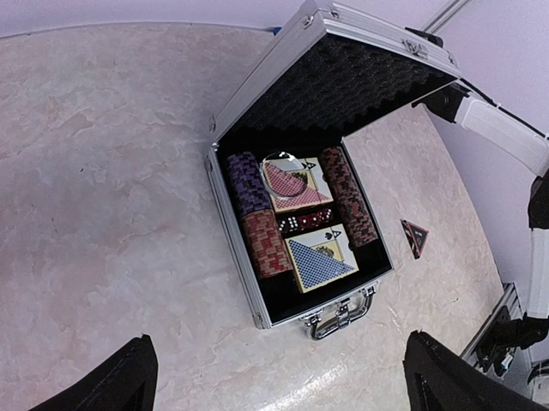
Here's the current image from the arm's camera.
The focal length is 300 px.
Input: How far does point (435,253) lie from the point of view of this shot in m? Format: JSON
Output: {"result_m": 0.499}
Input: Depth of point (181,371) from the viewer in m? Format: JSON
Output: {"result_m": 0.257}
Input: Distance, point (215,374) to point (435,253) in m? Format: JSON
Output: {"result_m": 0.429}
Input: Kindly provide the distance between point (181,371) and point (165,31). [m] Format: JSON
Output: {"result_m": 0.475}
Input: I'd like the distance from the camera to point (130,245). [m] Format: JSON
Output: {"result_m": 0.282}
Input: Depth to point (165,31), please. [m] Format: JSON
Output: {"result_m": 0.409}
